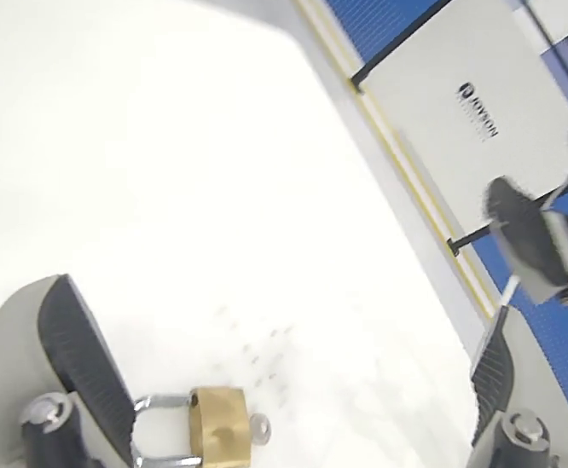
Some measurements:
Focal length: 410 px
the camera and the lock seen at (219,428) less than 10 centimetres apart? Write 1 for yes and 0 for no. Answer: 0
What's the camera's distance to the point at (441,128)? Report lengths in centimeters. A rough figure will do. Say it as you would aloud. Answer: two hundred ninety-seven centimetres
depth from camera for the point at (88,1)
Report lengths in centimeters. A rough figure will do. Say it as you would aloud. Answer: thirty-two centimetres
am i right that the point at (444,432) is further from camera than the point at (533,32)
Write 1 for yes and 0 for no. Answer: 0
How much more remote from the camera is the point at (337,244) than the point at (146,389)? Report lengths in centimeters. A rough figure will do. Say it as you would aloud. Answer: twenty-two centimetres
